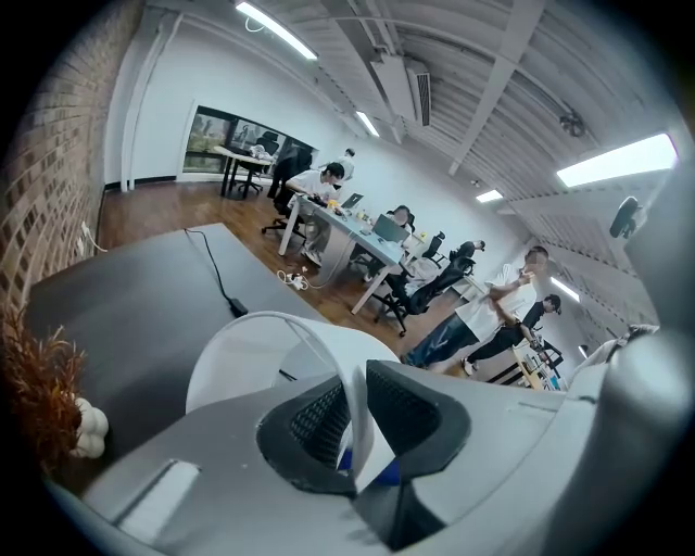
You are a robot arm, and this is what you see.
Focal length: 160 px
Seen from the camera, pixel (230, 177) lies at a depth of 2.5 meters.
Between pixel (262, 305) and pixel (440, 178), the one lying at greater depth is pixel (440, 178).
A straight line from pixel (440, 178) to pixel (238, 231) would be 4.6 meters long.
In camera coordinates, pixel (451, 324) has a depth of 1.2 meters.
